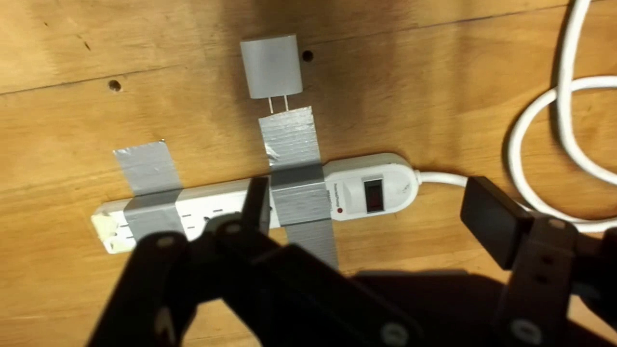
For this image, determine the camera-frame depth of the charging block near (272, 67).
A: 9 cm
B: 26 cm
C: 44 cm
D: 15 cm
B
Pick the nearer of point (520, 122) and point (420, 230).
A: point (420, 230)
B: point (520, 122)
B
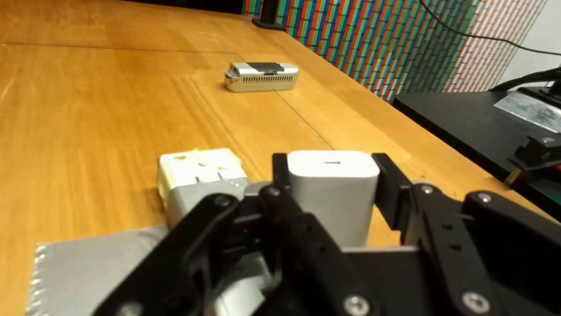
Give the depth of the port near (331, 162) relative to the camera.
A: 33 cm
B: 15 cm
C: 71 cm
B
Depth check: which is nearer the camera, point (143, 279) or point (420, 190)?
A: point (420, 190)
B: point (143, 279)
B
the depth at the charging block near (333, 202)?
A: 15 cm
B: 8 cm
A
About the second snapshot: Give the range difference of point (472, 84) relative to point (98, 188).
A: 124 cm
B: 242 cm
A
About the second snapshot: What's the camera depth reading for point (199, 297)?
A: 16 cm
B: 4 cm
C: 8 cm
C
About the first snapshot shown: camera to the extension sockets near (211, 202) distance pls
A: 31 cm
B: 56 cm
A
